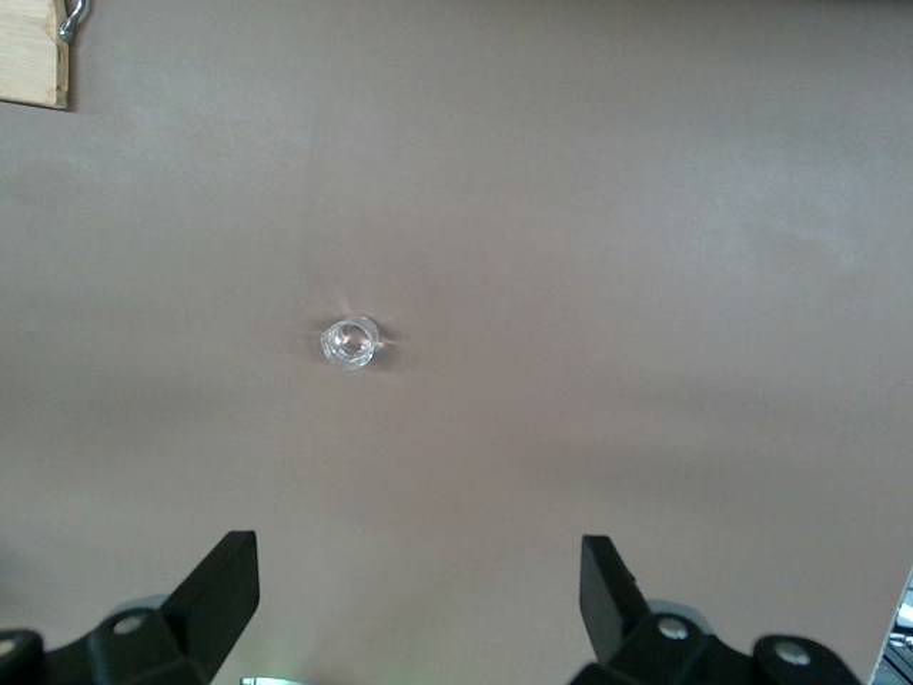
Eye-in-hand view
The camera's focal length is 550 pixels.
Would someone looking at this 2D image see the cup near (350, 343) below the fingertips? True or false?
False
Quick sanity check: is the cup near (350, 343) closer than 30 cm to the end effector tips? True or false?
False
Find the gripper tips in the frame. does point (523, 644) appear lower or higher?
Lower
